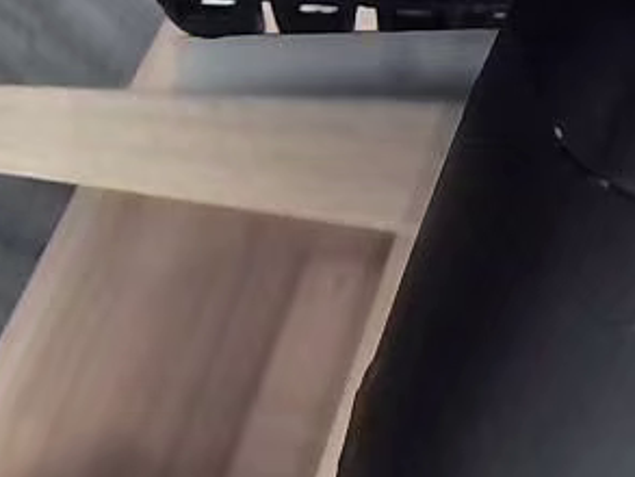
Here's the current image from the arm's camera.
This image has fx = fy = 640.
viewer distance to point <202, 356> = 836 mm.
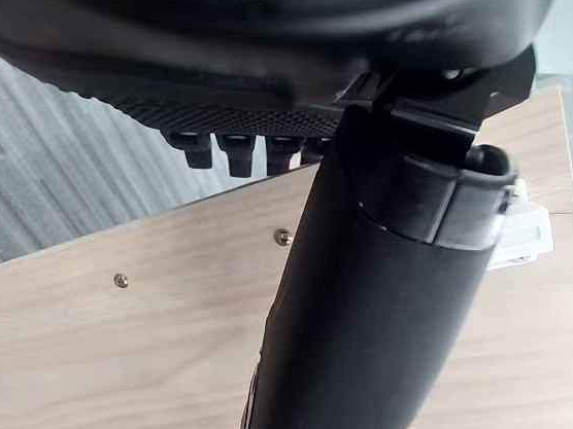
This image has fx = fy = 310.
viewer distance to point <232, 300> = 148 mm.
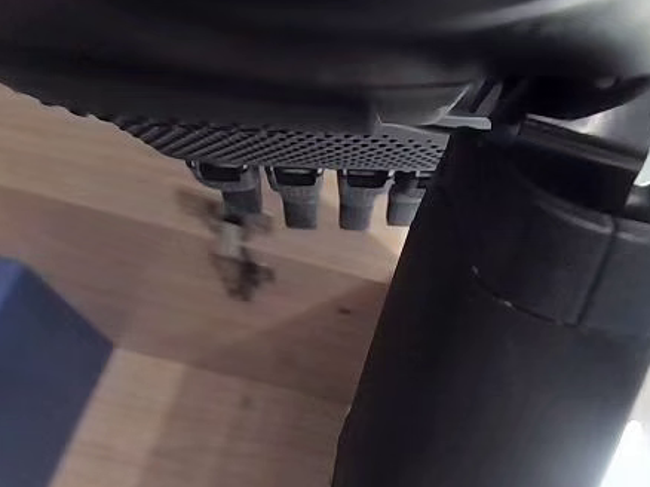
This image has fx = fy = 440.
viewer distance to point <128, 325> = 458 mm.
